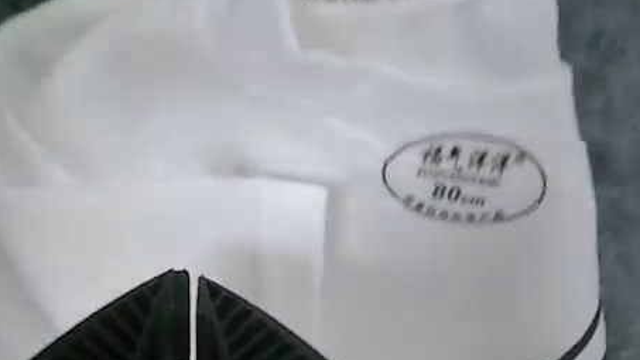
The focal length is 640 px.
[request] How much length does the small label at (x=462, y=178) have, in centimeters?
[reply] 3.7 centimeters
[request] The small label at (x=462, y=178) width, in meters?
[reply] 0.022 meters
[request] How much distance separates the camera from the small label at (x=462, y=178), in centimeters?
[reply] 14.7 centimeters
